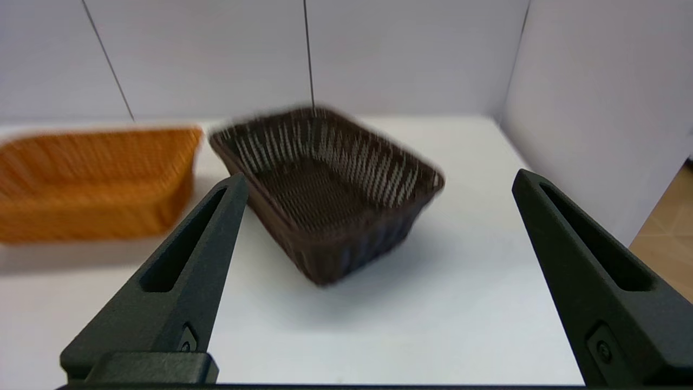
The dark brown basket seen at (324, 190) appears at a camera distance of 0.534 m.
Between the dark brown basket seen at (324, 190) and pixel (231, 190), the distance is 0.423 m.
Measured in 3D, the distance from pixel (397, 152) to the orange-tan basket seen at (97, 182) is 0.497 m.
Between the orange-tan basket seen at (97, 182) and pixel (263, 194), the more distant from the lens is the orange-tan basket seen at (97, 182).
